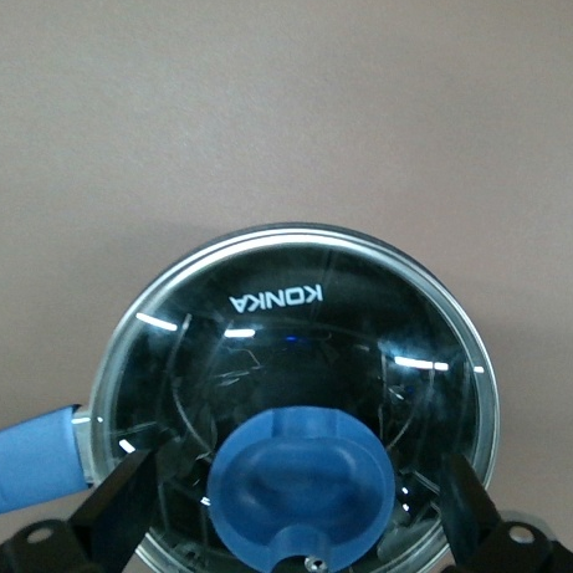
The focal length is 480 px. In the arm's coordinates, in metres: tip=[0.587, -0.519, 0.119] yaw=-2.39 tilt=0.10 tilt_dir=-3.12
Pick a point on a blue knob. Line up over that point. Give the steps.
Blue knob: at (303, 479)
Where the gripper would land: (300, 462)
Offset right in the image ≈ 0.001 m
Offset up in the image ≈ -0.002 m
Image right, in the arm's axes = (cos(yaw), sin(yaw)) = (cos(-2.39), sin(-2.39)) = (-0.731, -0.683)
Image up, in the arm's axes = (-sin(yaw), cos(yaw)) = (0.683, -0.731)
Move = offset right × image right + offset up × image up = 0.001 × (-0.731, -0.683) + (-0.002) × (0.683, -0.731) = (-0.002, 0.001) m
New position = tip + move = (0.587, -0.519) + (-0.002, 0.001) = (0.585, -0.518) m
Length of the move = √((-0.002)² + 0.001²) = 0.002 m
Lined up before the move (within 0.02 m)? 0.002 < 0.02, so yes
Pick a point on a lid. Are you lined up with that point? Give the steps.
Lid: at (303, 337)
Where the gripper would land: (300, 462)
Offset right in the image ≈ 0.002 m
Offset up in the image ≈ 0.036 m
Image right, in the arm's axes = (cos(yaw), sin(yaw)) = (cos(-2.39), sin(-2.39)) = (-0.731, -0.683)
Image up, in the arm's axes = (-sin(yaw), cos(yaw)) = (0.683, -0.731)
Move = offset right × image right + offset up × image up = 0.002 × (-0.731, -0.683) + 0.036 × (0.683, -0.731) = (0.023, -0.028) m
New position = tip + move = (0.587, -0.519) + (0.023, -0.028) = (0.610, -0.547) m
Length of the move = √(0.023² + (-0.028)²) = 0.036 m
Lined up (within 0.02 m)? 0.036 ≥ 0.02, so no
